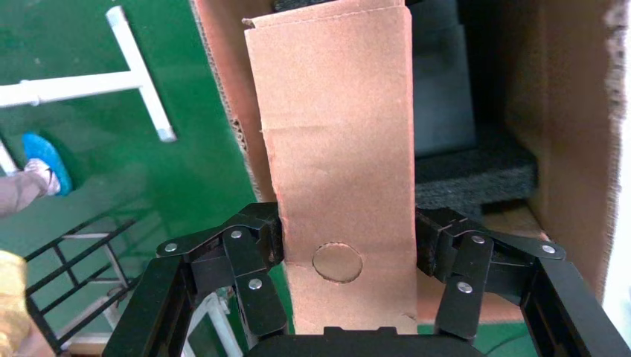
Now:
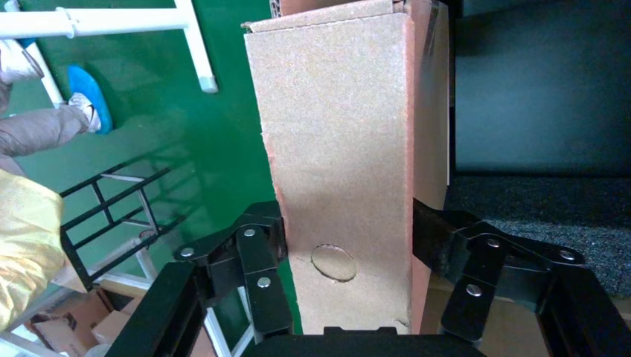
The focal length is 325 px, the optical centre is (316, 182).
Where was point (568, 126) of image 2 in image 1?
[429, 122]
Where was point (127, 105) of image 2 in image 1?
[86, 165]
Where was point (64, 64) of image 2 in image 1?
[17, 133]
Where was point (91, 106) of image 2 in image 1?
[49, 170]
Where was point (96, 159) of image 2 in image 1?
[56, 221]
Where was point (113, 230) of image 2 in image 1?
[79, 291]
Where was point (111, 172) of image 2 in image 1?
[73, 232]
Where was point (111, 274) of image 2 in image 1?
[80, 336]
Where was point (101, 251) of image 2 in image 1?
[68, 314]
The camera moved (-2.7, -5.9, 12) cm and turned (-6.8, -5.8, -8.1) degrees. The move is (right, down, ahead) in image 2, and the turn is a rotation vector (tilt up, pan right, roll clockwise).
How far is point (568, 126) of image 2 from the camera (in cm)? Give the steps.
Match in image 1: (429, 122)
Lens distortion: small
Corrected for the turn = (429, 122) rotated by (6.8, 5.8, 8.1) degrees = (482, 98)
Disparity in x = 482 − 568 = -86 px
Pixels from centre = 482 − 316 = 166 px
Depth = (focal length × move right − pixels from centre × move ahead) ÷ disparity = (325 × (-2.7) − 166 × 12) ÷ (-86) = (-877.5 − 1992) ÷ (-86) = -2869.5 ÷ (-86) = 33.4 cm
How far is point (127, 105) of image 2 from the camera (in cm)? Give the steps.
Match in image 1: (86, 165)
Lens distortion: small
Corrected for the turn = (86, 165) rotated by (6.8, 5.8, 8.1) degrees = (136, 100)
Disparity in x = 136 − 127 = 9 px, too small to triangulate
Estimated depth ≈ 148.5 cm
